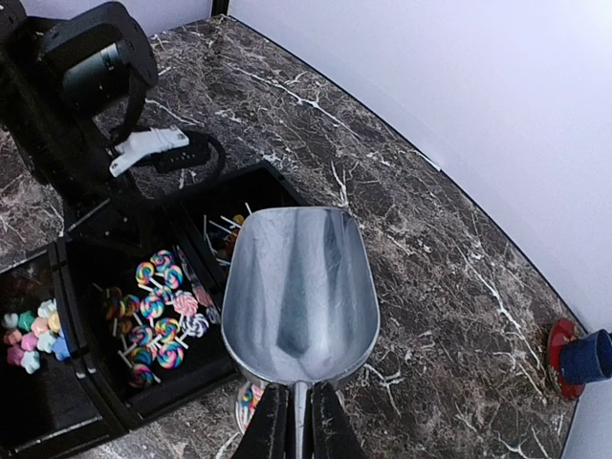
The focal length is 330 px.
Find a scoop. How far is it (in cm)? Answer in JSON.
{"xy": [300, 320], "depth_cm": 12.5}
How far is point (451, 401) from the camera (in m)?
0.354
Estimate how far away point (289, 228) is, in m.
0.156
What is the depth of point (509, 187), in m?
0.506
